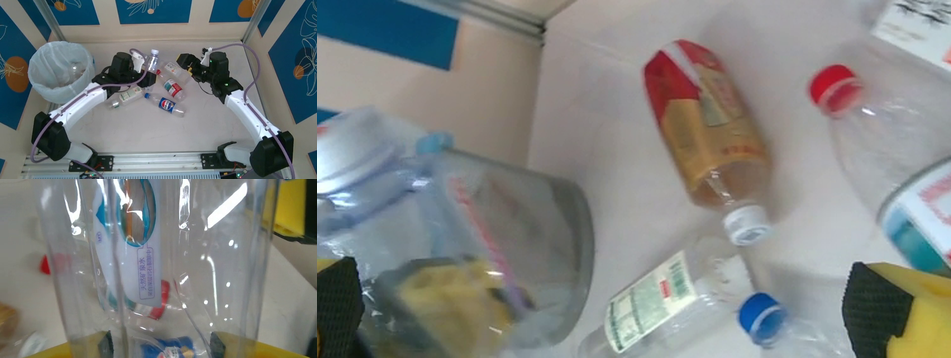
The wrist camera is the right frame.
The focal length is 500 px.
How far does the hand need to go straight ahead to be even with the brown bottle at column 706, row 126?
~27.0 centimeters

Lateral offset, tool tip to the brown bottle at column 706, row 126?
right: 8.2 centimeters

